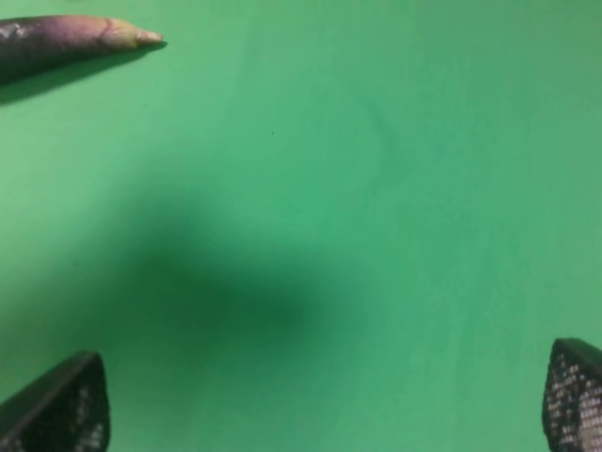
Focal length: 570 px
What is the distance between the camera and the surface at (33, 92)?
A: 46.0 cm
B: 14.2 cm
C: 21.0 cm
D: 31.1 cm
A

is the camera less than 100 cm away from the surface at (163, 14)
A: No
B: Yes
B

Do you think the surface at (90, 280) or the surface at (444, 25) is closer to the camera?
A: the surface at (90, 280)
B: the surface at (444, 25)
A

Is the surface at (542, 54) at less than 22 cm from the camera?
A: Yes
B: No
B

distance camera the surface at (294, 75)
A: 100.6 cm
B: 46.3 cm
B

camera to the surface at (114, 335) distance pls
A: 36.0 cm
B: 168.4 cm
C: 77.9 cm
A

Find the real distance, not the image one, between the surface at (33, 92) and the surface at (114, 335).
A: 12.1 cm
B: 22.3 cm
B

